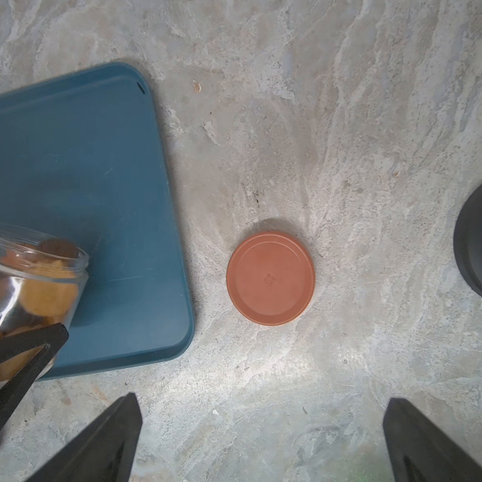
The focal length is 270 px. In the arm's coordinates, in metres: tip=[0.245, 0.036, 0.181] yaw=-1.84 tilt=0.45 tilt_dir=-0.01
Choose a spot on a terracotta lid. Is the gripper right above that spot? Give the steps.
Terracotta lid: pixel (271, 273)
Going straight down, the gripper lands at: (283, 309)
Offset right in the image ≈ -0.010 m
Offset up in the image ≈ 0.030 m
Image right, in the arm's axes = (cos(yaw), sin(yaw)) = (cos(-1.84), sin(-1.84)) = (-0.266, -0.964)
Image up, in the arm's axes = (-sin(yaw), cos(yaw)) = (0.964, -0.266)
Move = offset right × image right + offset up × image up = -0.010 × (-0.266, -0.964) + 0.030 × (0.964, -0.266) = (0.032, 0.002) m
Goal = tip + move = (0.245, 0.036) + (0.032, 0.002) = (0.277, 0.038) m
Distance to move = √(0.032² + 0.002²) = 0.032 m
Lined up (within 0.02 m)? 0.032 ≥ 0.02, so no
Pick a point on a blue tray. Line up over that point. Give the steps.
Blue tray: pixel (46, 158)
Going straight down, the gripper lands at: (283, 309)
Offset right in the image ≈ -0.244 m
Offset up in the image ≈ 0.138 m
Image right, in the arm's axes = (cos(yaw), sin(yaw)) = (cos(-1.84), sin(-1.84)) = (-0.266, -0.964)
Image up, in the arm's axes = (-sin(yaw), cos(yaw)) = (0.964, -0.266)
Move = offset right × image right + offset up × image up = -0.244 × (-0.266, -0.964) + 0.138 × (0.964, -0.266) = (0.198, 0.199) m
Goal = tip + move = (0.245, 0.036) + (0.198, 0.199) = (0.443, 0.235) m
Distance to move = √(0.198² + 0.199²) = 0.281 m
Lined up to begin with (within 0.02 m)? 0.281 ≥ 0.02, so no
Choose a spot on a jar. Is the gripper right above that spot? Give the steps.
Jar: pixel (17, 278)
Going straight down, the gripper lands at: (283, 309)
Offset right in the image ≈ -0.195 m
Offset up in the image ≈ 0.031 m
Image right, in the arm's axes = (cos(yaw), sin(yaw)) = (cos(-1.84), sin(-1.84)) = (-0.266, -0.964)
Image up, in the arm's axes = (-sin(yaw), cos(yaw)) = (0.964, -0.266)
Move = offset right × image right + offset up × image up = -0.195 × (-0.266, -0.964) + 0.031 × (0.964, -0.266) = (0.082, 0.180) m
Goal = tip + move = (0.245, 0.036) + (0.082, 0.180) = (0.327, 0.216) m
Distance to move = √(0.082² + 0.180²) = 0.198 m
Lined up (within 0.02 m)? 0.198 ≥ 0.02, so no
